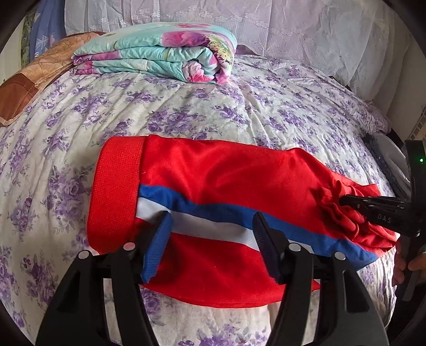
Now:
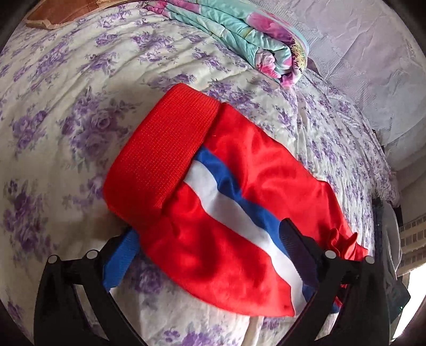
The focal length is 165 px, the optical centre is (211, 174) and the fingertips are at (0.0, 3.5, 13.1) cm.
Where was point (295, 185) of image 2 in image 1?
[256, 168]
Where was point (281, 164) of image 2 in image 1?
[227, 157]
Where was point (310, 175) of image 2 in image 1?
[271, 151]
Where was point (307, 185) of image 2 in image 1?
[271, 161]
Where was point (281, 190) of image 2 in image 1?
[241, 179]
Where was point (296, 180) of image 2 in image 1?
[254, 162]
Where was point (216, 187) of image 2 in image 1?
[167, 209]
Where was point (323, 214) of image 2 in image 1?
[307, 178]
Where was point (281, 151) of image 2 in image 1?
[221, 147]
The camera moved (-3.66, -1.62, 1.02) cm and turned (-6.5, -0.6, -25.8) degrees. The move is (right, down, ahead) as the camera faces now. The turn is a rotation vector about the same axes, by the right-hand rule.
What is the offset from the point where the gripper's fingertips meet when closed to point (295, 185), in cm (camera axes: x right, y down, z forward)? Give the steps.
In image 1: (256, 168)
Lens distortion: too large to triangulate
Depth ~ 15.7 cm
Right of the camera ~ 8.8 cm
Down from the camera ~ 1.1 cm
From the fingertips = (right, down, depth) - fingertips = (8.8, 1.1, 15.7) - (0.0, 3.5, 13.1) = (8.8, -2.4, 2.6) cm
Between the fingers? no
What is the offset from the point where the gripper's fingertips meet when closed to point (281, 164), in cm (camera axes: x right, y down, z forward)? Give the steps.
In image 1: (227, 157)
Lens distortion: too large to triangulate
Depth ~ 13.9 cm
Right of the camera ~ 6.3 cm
Down from the camera ~ -0.9 cm
From the fingertips = (right, down, depth) - fingertips = (6.3, -0.9, 13.9) - (0.0, 3.5, 13.1) = (6.3, -4.4, 0.8) cm
Between the fingers? no
